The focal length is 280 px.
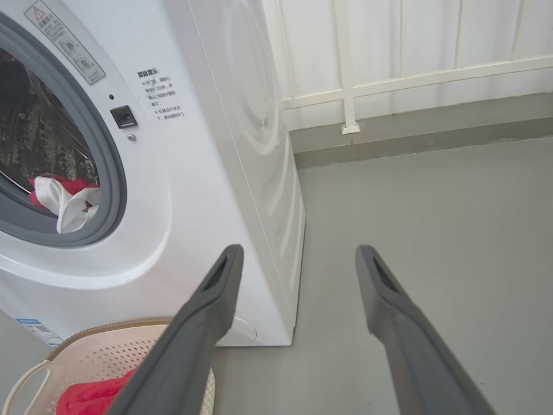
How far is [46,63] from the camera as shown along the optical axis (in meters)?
0.282

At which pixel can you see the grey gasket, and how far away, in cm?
(113, 182), 35.8 cm

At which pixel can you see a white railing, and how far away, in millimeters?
(446, 76), 950 millimeters

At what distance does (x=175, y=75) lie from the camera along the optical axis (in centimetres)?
25.8

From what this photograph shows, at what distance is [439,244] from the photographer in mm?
633

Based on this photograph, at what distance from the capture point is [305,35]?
956 millimetres

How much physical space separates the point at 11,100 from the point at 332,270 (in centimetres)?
73.7

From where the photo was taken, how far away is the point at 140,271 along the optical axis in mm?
434

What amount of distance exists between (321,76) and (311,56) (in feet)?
0.252

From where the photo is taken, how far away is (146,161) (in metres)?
0.334

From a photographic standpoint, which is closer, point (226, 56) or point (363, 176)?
point (226, 56)

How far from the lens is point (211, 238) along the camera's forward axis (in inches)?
14.49

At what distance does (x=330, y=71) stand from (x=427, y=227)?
658 millimetres

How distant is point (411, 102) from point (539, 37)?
1.436 feet

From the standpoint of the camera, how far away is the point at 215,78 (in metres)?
0.306

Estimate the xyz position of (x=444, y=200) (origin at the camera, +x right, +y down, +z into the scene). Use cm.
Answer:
(46.0, -1.8, 74.7)

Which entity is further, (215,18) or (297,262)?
(297,262)

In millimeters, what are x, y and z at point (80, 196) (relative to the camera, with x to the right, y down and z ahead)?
(-312, -17, 457)
